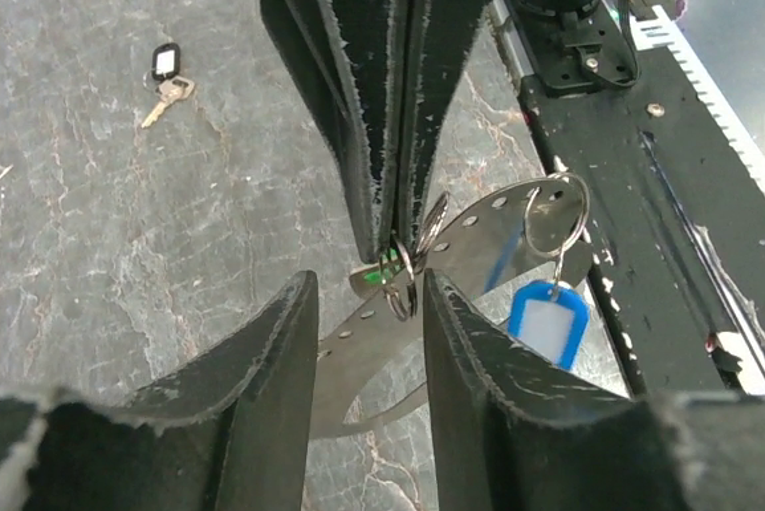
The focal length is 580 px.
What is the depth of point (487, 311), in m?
0.32
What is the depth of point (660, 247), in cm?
33.2
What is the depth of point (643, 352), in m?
0.30
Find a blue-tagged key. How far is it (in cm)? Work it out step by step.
Position in the image: (548, 319)
Endpoints: (512, 310), (582, 334)
Size in pixels = sqrt((582 - 512)^2 + (334 - 310)^2) = 74 px
Actual size: about 2.1 cm
Depth = focal length * actual size / size in pixels = 580 * 2.1 / 74 = 16.5 cm
